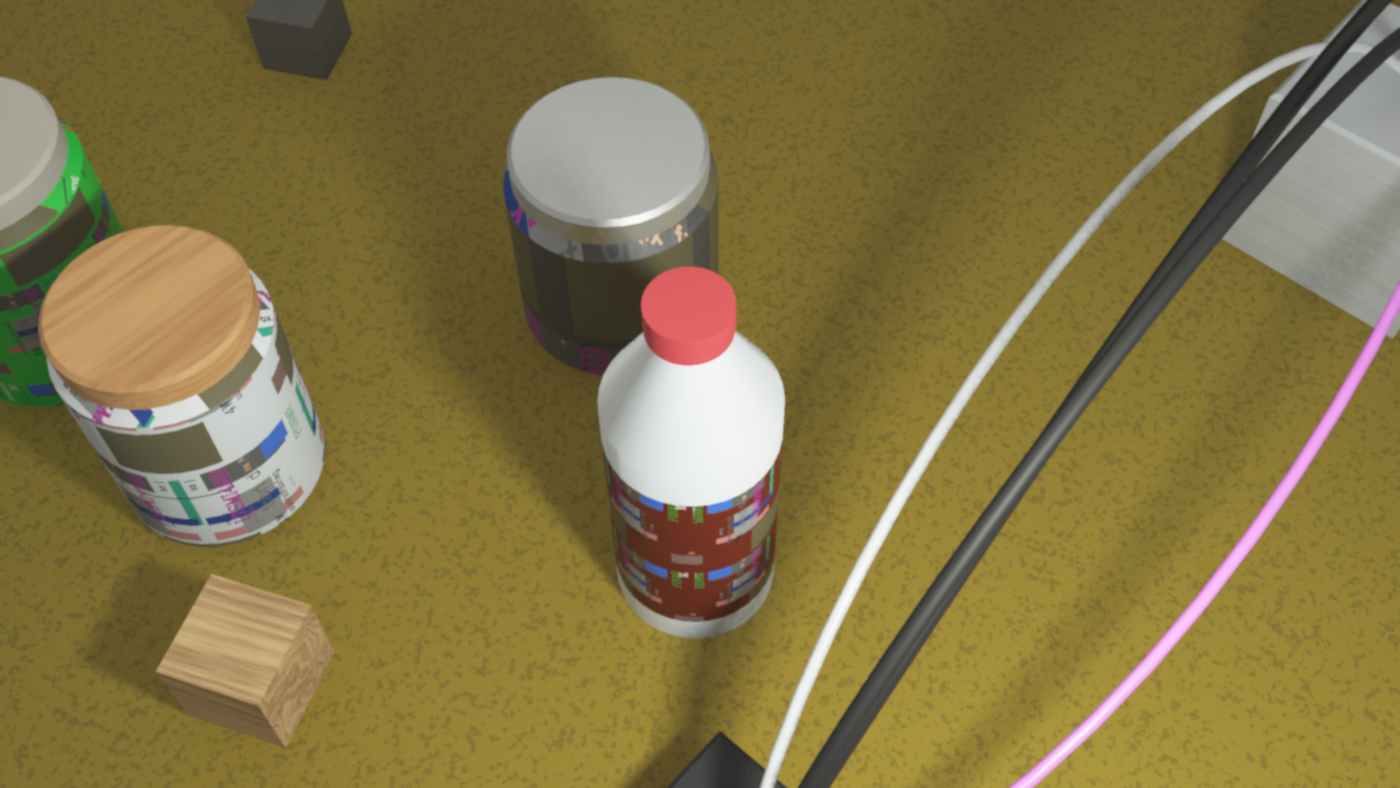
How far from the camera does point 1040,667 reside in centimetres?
59.9

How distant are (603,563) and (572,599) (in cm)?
2.0

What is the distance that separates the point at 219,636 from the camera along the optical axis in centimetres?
56.4

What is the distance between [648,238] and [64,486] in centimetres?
27.7

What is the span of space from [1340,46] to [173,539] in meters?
0.483

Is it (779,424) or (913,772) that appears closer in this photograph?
(779,424)

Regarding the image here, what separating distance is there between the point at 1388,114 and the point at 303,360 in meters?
0.485

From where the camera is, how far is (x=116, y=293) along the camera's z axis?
0.561 meters

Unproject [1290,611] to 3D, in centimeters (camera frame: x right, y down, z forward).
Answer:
(24.0, 8.8, 61.2)

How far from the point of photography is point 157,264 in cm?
56.8

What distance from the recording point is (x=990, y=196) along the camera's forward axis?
2.421ft

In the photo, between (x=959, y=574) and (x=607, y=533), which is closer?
(x=959, y=574)

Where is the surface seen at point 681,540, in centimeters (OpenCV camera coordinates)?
(-0.7, 5.2, 54.0)

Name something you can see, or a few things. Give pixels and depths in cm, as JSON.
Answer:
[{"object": "jar", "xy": [183, 383], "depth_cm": 54.3}]

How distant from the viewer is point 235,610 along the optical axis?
570 mm

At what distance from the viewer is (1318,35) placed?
79.9 cm

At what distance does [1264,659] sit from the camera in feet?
1.970

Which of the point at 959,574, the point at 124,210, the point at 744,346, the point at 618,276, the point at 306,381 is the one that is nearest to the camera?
the point at 959,574
